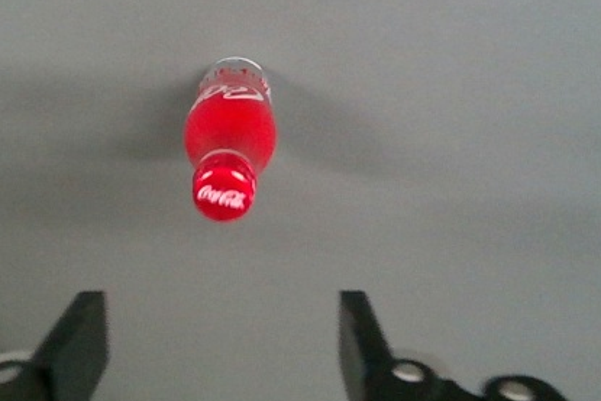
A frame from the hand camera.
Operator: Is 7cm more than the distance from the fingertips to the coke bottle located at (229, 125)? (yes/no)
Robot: No.
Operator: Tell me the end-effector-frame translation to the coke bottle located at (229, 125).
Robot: Left by 0.1cm / up by 3.6cm / forward by 12.8cm.
